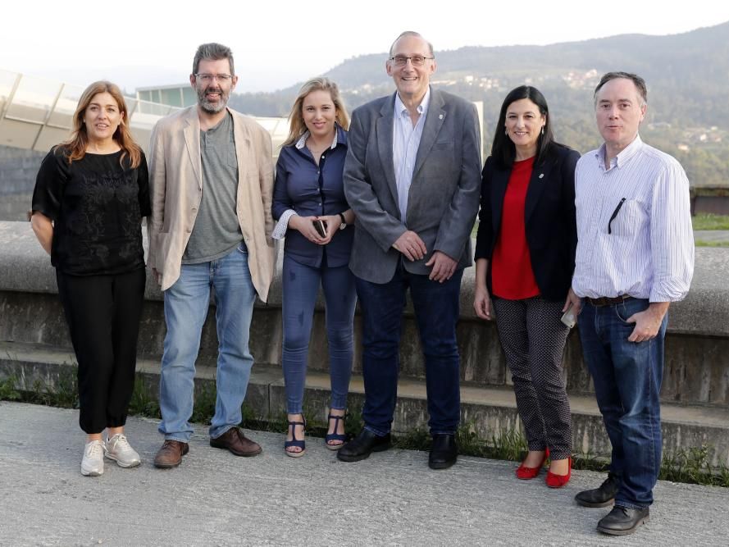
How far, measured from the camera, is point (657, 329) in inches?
134

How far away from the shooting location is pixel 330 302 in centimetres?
456

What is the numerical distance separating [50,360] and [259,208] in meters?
1.92

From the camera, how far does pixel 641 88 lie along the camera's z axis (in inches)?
137

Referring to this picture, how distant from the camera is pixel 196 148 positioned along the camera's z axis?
439 centimetres

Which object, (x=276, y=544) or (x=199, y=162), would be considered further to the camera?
(x=199, y=162)

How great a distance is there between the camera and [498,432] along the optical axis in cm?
443

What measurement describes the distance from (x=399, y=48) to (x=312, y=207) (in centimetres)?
94

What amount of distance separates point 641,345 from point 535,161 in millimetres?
1013

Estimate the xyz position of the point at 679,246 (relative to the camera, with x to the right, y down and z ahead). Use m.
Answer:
(1.22, -0.11, 3.30)

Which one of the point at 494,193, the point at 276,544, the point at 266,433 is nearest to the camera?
the point at 276,544

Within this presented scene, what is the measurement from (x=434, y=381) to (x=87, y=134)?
218 centimetres

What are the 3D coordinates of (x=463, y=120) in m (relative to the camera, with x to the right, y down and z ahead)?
(0.50, -0.78, 4.31)

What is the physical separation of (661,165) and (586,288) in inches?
22.9

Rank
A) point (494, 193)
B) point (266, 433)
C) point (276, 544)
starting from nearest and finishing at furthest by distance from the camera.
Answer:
point (276, 544) → point (494, 193) → point (266, 433)

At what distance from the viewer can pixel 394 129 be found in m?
4.39

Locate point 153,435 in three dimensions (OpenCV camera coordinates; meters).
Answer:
(-1.19, 0.91, 4.80)

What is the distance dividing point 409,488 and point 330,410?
0.82 meters

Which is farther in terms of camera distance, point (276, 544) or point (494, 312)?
point (494, 312)

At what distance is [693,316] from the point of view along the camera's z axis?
4040 millimetres

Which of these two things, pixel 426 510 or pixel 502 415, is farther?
pixel 502 415

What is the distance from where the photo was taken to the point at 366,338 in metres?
4.45

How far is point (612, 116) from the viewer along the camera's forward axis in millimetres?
3434
